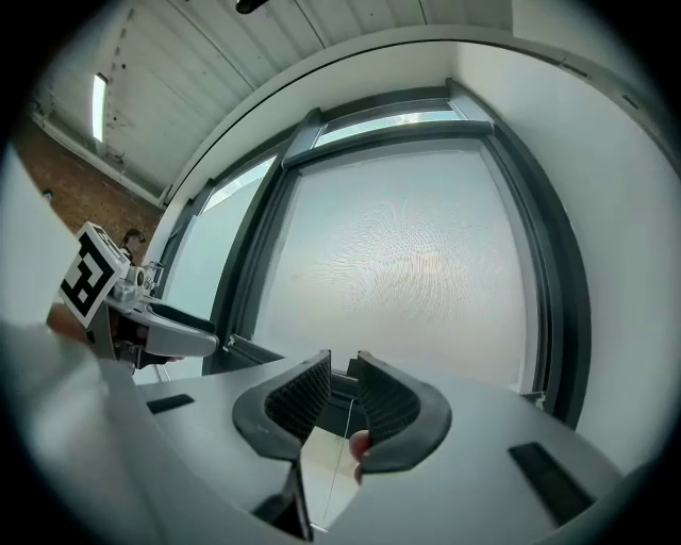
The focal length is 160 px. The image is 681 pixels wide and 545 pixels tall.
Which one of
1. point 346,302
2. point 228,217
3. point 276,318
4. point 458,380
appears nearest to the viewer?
point 458,380

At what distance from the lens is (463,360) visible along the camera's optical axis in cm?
26.5

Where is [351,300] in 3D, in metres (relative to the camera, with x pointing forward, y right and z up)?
(0.404, 0.020, -0.069)

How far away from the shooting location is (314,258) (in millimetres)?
497

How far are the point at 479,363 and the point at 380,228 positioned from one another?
1.354 feet

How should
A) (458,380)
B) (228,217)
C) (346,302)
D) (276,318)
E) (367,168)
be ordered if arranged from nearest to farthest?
(458,380) < (346,302) < (276,318) < (367,168) < (228,217)

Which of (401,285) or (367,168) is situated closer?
(401,285)

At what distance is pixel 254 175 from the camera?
0.992m

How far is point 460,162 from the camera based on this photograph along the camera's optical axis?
41.0 centimetres

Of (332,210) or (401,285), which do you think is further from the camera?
(332,210)

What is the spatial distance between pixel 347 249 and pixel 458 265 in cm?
29.3

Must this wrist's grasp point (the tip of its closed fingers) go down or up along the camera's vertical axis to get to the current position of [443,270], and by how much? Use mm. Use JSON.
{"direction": "up", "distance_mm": 60}

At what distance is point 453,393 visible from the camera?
0.815 ft

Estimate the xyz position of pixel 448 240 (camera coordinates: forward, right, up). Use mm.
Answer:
(358, 263, 85)

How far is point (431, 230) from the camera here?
0.384m

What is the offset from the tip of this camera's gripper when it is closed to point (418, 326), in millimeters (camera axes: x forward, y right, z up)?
(218, 171, -62)

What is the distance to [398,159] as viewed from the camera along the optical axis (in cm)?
51.3

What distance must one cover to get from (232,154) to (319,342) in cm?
199.0

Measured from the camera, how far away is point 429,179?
437mm

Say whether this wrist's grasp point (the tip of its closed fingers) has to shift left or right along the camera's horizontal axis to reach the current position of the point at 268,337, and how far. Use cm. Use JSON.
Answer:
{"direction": "left", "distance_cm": 23.3}

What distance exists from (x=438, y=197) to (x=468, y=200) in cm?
8.7

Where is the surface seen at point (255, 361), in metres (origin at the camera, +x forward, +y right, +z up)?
(0.373, -0.239, -0.238)

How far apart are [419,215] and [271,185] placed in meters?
0.586

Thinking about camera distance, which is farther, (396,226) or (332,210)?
(332,210)

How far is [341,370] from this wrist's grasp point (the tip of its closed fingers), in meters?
0.292

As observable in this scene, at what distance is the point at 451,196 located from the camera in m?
0.390

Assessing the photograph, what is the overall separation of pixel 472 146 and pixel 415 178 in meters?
0.270
